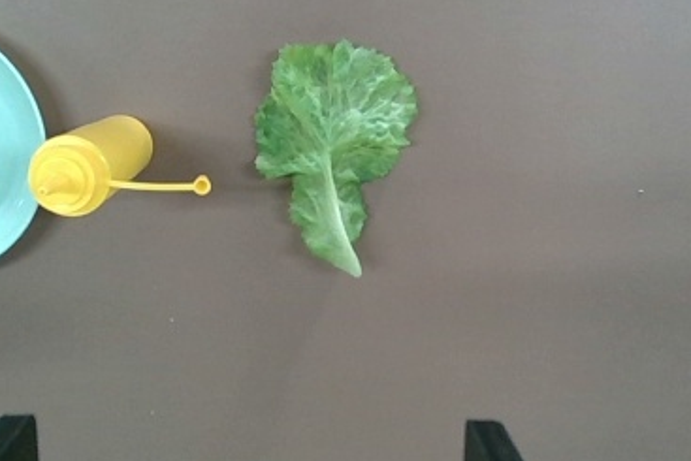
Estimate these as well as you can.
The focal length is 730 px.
Is moving left what the lettuce leaf must do to come in line with the stationary gripper?

yes

Suppose the gripper doesn't move. Would the yellow squeeze bottle need to move left to come in line with it?

no

Would advancing the gripper 10 centimeters along its pointing direction carry the fingertips beyond the point level with the yellow squeeze bottle?

no

